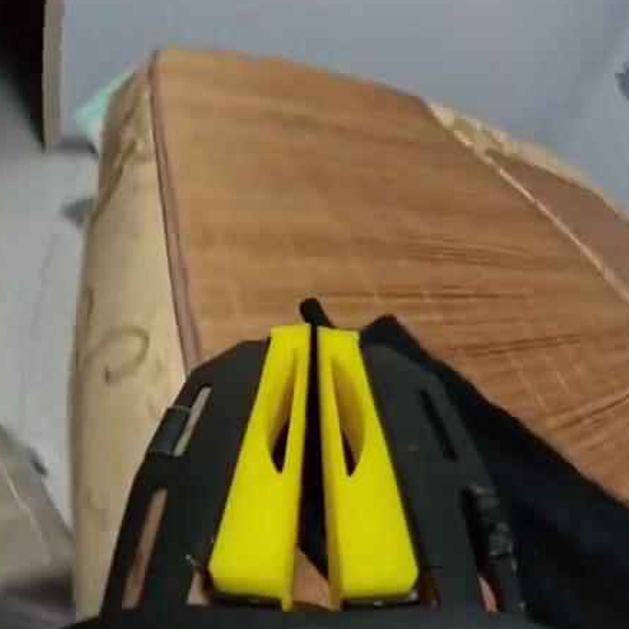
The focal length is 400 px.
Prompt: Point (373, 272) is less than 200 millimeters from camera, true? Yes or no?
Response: No.

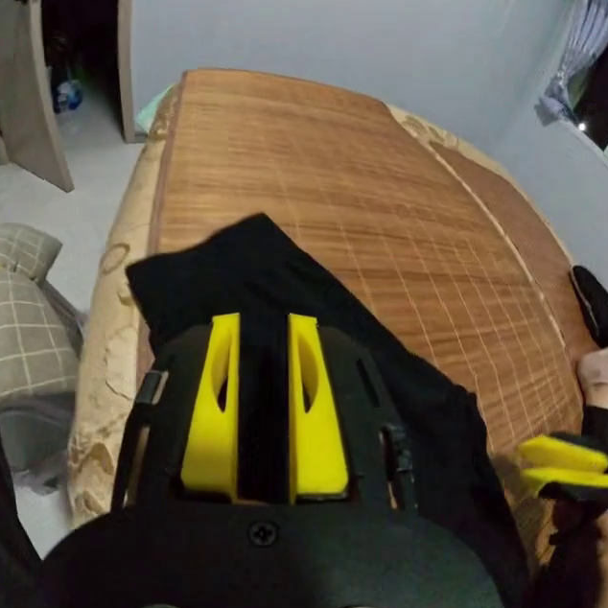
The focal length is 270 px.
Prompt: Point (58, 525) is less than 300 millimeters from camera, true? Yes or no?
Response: No.

